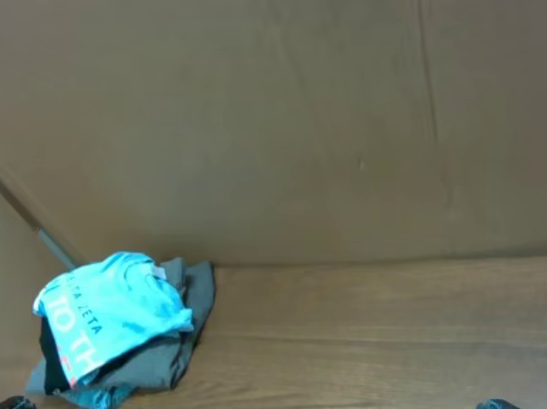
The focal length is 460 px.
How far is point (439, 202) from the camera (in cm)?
62.9
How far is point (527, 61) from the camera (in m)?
0.462
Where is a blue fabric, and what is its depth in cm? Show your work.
Position in the image: (111, 306)
Endpoints: (54, 337), (167, 283)
Apparent span = √((167 − 54)² + (337 − 283)²) = 125 px
Actual span ≈ 19.5 cm
Distance = focal length × actual span / apparent span = 460 × 19.5 / 125 = 71.8 cm
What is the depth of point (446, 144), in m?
0.559
